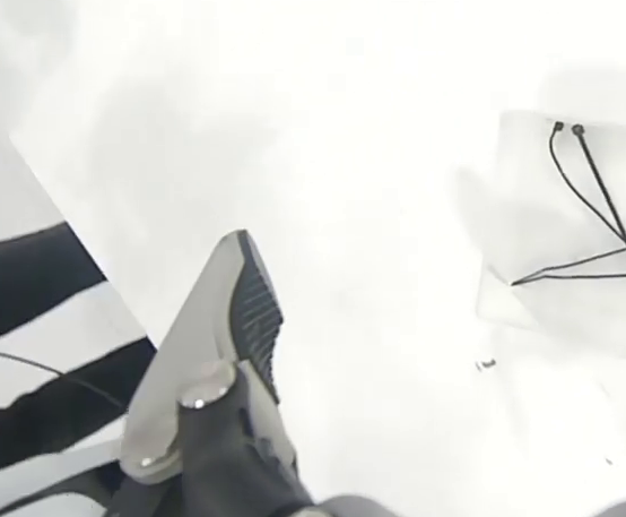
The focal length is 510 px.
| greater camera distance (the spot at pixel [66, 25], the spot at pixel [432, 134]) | The spot at pixel [66, 25]. |
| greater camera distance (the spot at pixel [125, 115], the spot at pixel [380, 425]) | The spot at pixel [125, 115]. |
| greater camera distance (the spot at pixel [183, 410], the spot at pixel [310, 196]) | The spot at pixel [310, 196]. |
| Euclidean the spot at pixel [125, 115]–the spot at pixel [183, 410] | 0.335 m. |
